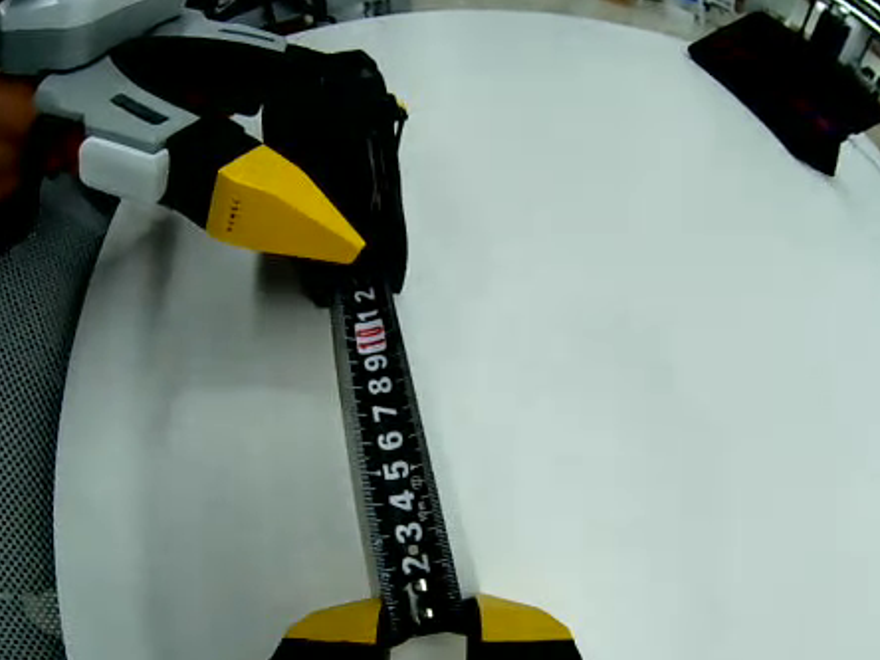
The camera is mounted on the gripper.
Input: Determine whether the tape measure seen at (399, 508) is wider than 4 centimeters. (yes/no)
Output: no
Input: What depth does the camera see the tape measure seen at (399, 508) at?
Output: 11.5 centimeters
